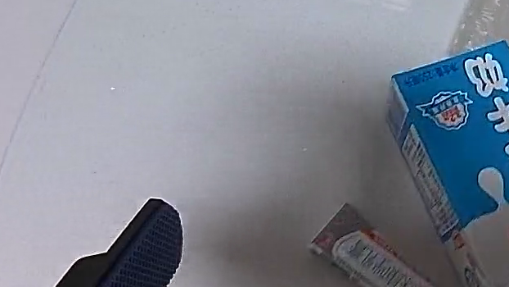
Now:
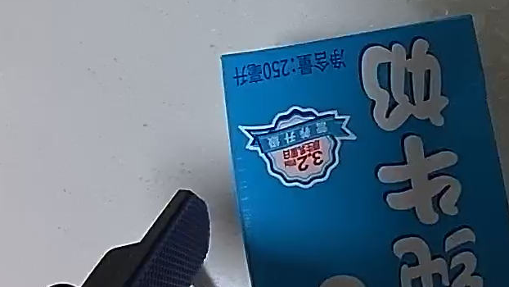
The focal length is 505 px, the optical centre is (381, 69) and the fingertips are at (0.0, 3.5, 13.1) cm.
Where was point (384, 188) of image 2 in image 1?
[492, 123]
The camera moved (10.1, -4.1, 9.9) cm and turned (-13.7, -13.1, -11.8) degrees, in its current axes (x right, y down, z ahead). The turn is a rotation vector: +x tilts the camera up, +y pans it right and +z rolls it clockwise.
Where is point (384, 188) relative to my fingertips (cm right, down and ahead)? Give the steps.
In image 1: (492, 123)
Lens distortion: small
Corrected for the turn = (492, 123) rotated by (13.7, 13.1, 11.8) degrees = (619, 37)
Shift in x = 619 - 384 = 235 px
Pixels from centre = 619 - 381 = 238 px
Depth = (focal length · move right - pixels from centre · move ahead) / shift = (505 · 10.1 - 238 · 9.9) / 235 = (5100.5 - 2356.2) / 235 = 2744.3 / 235 = 11.7 cm
Right of the camera = (x - centre x) · depth / focal length = (384 - 381) · 11.7 / 505 = 0.1 cm
Down from the camera = (y - centre y) · depth / focal length = (188 - 69) · 11.7 / 505 = 2.8 cm
Offset = (right, down, depth) - fingertips = (0.1, 2.8, 11.7) - (0.0, 3.5, 13.1) = (0.1, -0.7, -1.4) cm
Between the fingers? maybe
